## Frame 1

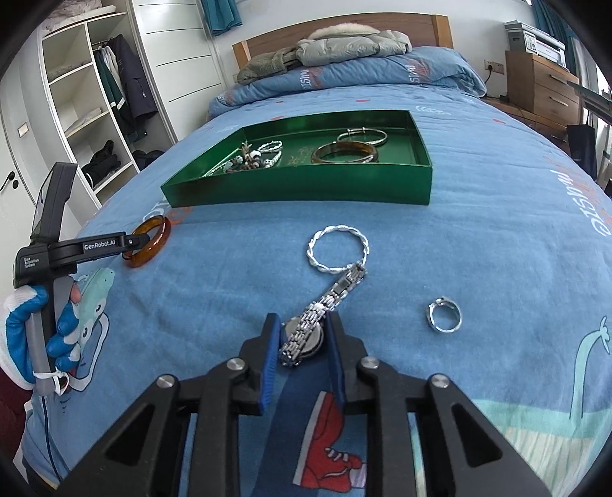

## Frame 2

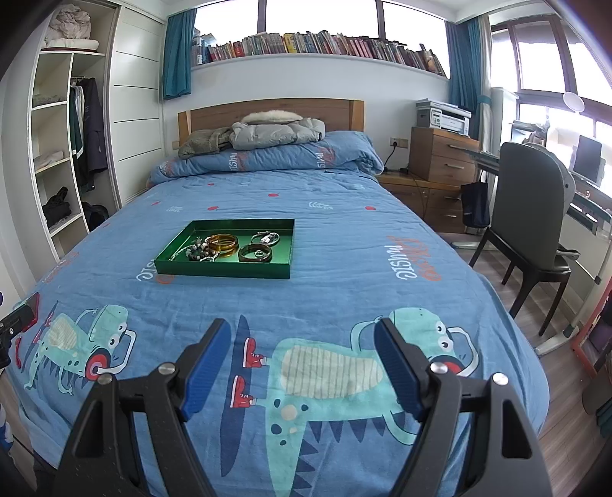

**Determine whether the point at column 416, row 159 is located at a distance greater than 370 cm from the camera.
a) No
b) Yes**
a

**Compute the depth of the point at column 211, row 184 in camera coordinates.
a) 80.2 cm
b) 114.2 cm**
b

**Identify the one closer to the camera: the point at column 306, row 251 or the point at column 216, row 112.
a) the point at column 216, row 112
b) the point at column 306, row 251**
b

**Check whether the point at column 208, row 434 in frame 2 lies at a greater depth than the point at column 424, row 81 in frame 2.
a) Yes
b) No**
b

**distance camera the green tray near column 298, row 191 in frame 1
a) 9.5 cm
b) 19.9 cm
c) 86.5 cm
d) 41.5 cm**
b

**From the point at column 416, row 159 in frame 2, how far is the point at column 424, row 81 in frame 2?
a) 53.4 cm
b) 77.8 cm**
b

